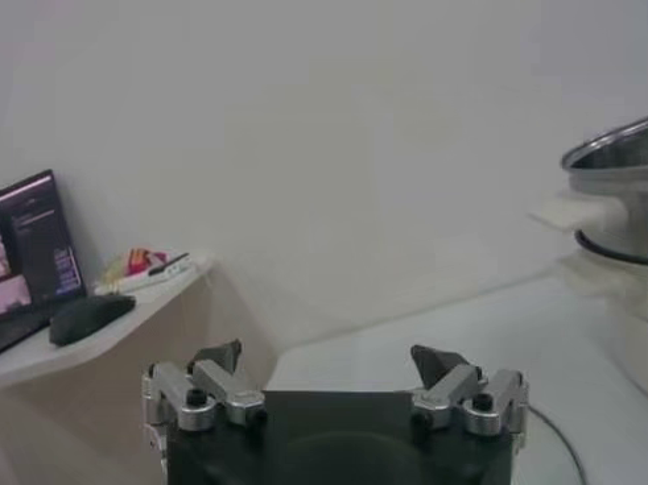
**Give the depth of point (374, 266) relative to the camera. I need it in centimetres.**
Roughly 74.8 cm

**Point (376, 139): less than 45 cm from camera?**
No

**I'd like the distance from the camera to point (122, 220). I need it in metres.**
Roughly 0.802 m

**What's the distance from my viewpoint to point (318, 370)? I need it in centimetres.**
Roughly 68.1 cm

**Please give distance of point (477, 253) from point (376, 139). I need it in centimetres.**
Roughly 24.9 cm

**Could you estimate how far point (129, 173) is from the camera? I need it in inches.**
Roughly 30.6 in

